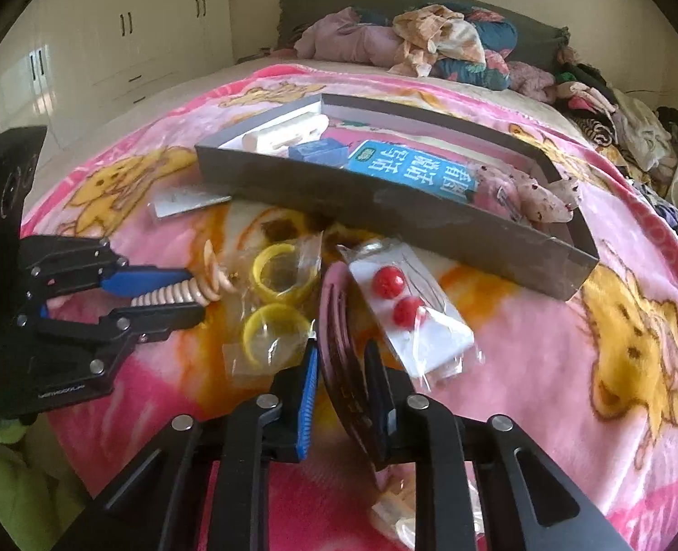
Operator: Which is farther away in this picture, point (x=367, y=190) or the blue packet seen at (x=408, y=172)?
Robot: the blue packet seen at (x=408, y=172)
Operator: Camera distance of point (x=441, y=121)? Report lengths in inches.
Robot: 11.5 inches
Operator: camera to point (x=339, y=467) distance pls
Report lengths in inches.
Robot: 3.8 inches
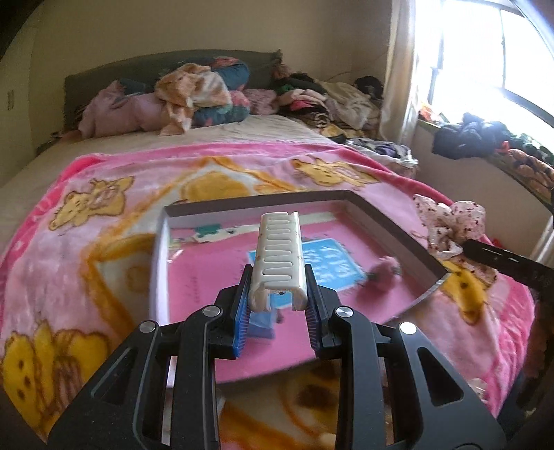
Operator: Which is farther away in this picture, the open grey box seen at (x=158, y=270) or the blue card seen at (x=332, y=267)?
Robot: the blue card
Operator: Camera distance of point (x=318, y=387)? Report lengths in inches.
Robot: 5.0 inches
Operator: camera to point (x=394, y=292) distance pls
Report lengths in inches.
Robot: 8.3 inches
